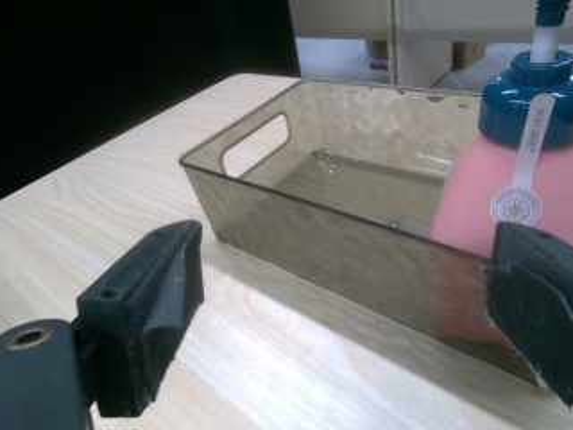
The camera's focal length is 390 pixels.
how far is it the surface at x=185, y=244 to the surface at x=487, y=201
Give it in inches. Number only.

4.8

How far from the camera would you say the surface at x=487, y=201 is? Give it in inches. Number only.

5.9

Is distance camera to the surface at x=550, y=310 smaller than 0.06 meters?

Nope.

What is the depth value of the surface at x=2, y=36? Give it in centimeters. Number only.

75.1

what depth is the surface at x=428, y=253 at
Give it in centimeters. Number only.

17.0

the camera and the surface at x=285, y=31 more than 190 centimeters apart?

Nope.

